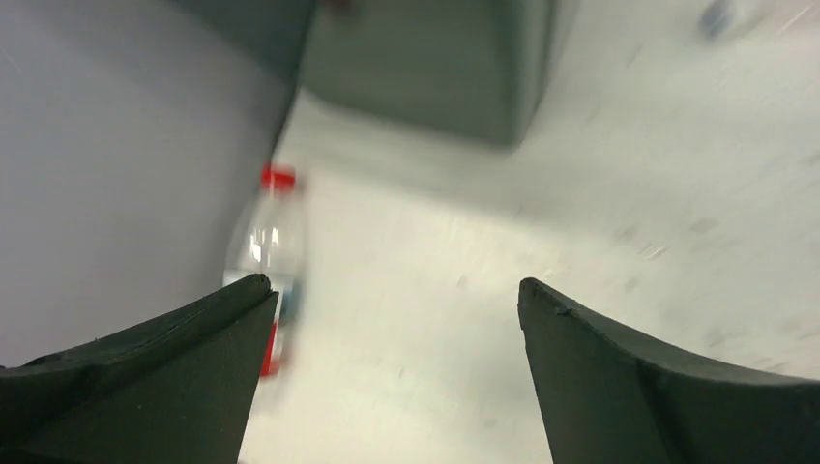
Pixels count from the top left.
Compared with the bottle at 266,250, is the cap at 278,173 down or up in the picture?
(A) down
(B) up
B

In the image, does the gripper appear to the left of the cap at 278,173?
(A) No
(B) Yes
A

Moving 11 inches along the pointing direction, do the gripper's fingertips overshoot the bottle?
(A) Yes
(B) No
A

